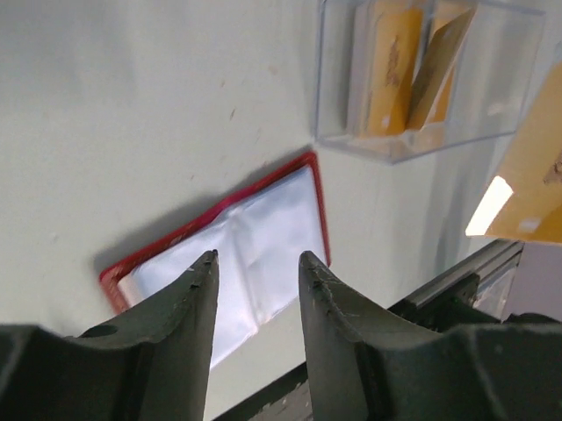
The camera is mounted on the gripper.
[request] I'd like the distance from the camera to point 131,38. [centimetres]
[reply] 16.3
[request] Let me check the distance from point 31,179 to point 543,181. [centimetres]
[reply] 22.1
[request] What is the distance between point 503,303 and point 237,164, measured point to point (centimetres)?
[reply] 70.6
